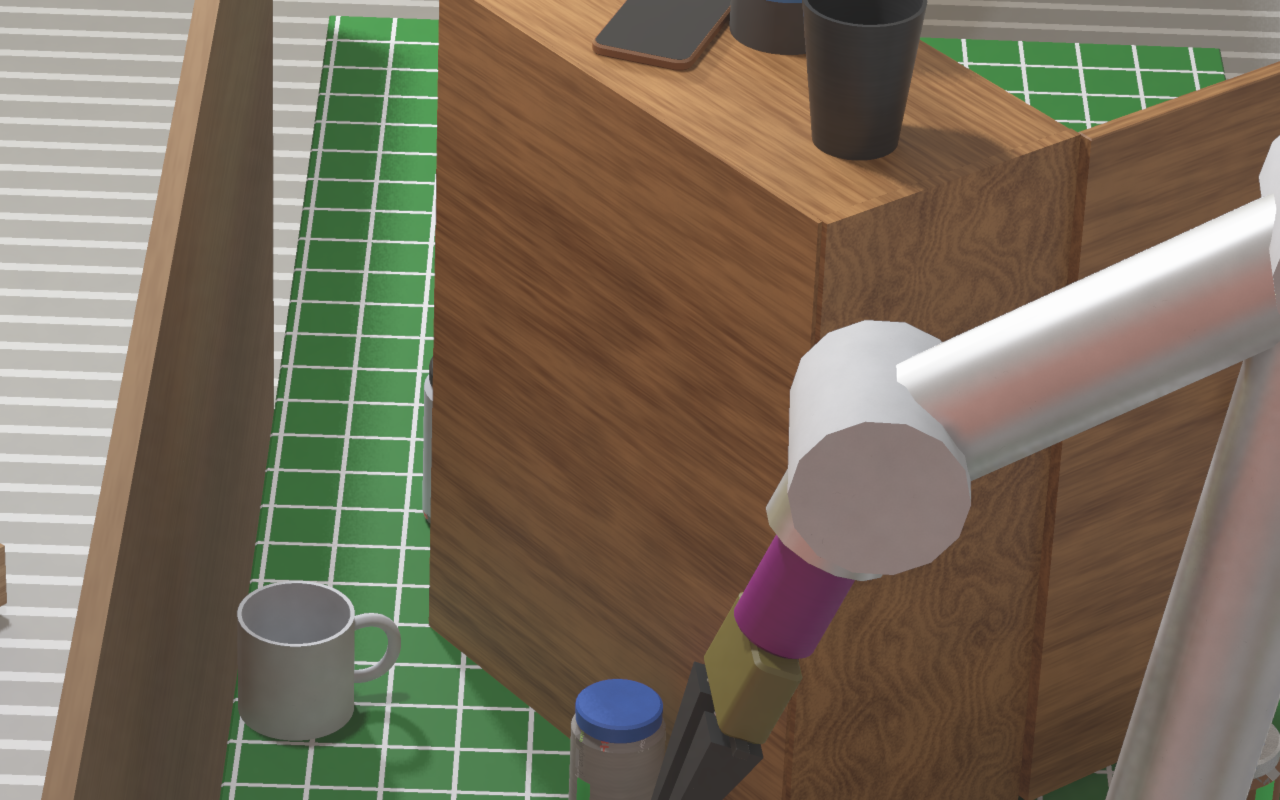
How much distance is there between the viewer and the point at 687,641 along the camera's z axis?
345.3 centimetres

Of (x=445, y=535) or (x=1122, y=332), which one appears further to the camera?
(x=445, y=535)

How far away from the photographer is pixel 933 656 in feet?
11.29

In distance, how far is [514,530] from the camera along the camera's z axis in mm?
3599

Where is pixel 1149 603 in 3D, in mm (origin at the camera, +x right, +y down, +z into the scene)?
(369, 147, 3557)

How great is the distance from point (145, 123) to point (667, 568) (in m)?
2.46

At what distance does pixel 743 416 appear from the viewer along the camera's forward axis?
130.39 inches

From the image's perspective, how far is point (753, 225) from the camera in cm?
323.5

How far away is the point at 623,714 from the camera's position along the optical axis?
11.272 ft

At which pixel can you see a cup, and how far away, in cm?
(860,72), 320.6 cm

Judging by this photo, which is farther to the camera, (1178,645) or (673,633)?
(673,633)

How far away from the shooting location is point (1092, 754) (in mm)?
3595

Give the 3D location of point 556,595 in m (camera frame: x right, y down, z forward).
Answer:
(-0.061, 0.142, 3.578)

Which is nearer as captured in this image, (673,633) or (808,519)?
(808,519)

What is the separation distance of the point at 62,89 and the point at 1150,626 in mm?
2577

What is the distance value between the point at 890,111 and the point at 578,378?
35.8cm

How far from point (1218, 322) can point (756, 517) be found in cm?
58.8

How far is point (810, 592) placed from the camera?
2.95 metres
